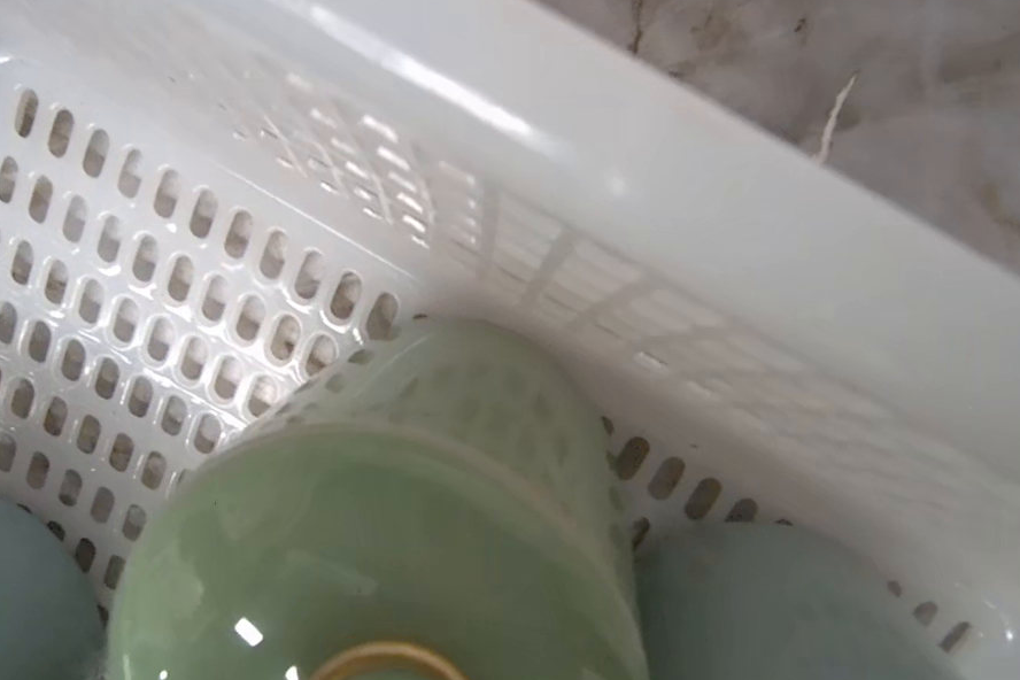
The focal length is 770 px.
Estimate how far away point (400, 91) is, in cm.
7.7
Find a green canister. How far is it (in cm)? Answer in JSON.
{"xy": [370, 640], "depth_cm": 9.7}
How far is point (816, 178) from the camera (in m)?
0.07
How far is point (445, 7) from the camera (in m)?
0.07
